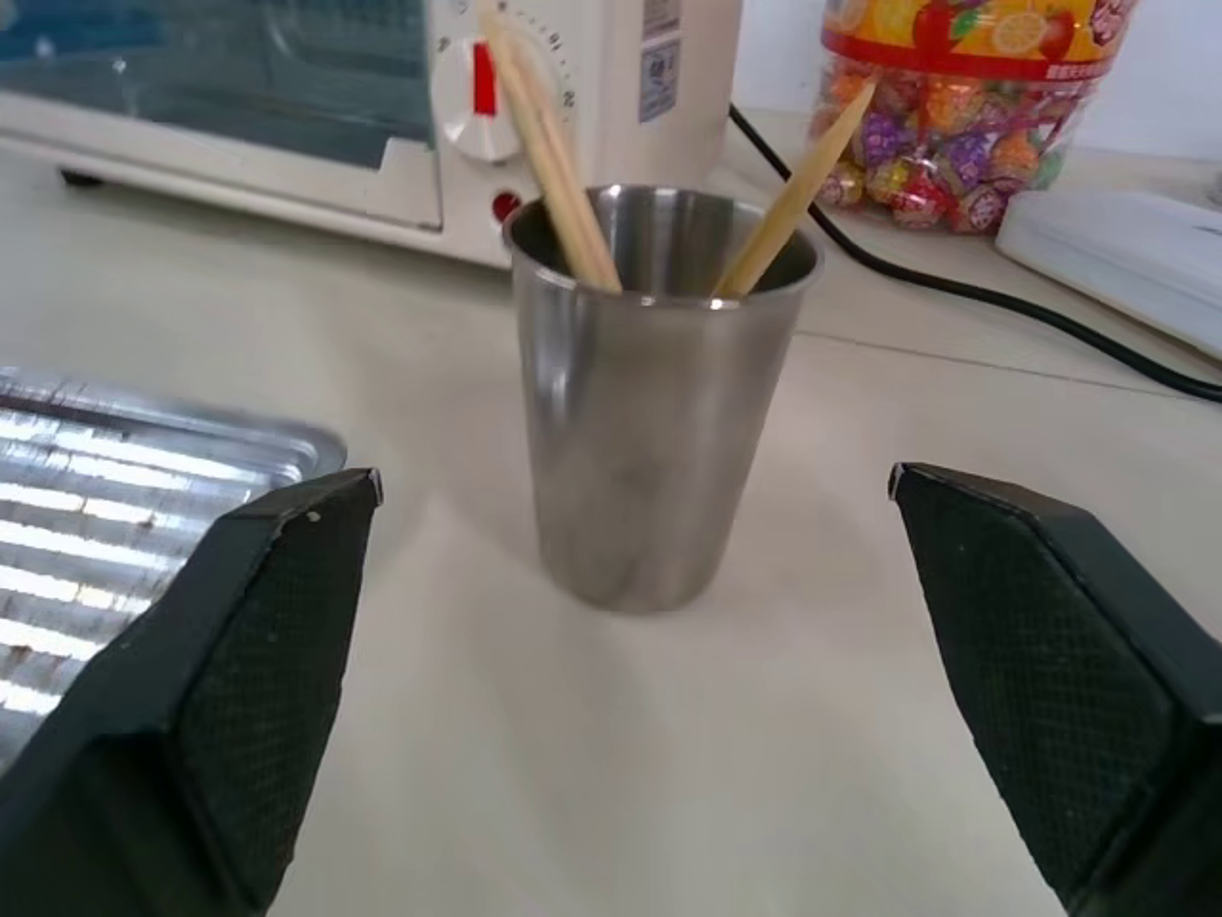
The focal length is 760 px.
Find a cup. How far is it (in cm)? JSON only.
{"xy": [650, 404], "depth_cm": 15.4}
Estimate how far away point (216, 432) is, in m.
0.232
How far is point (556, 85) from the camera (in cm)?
25.2
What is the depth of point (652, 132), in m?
0.294
